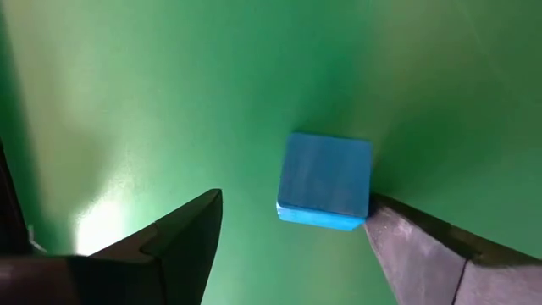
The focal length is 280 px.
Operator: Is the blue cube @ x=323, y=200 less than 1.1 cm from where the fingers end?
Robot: No.
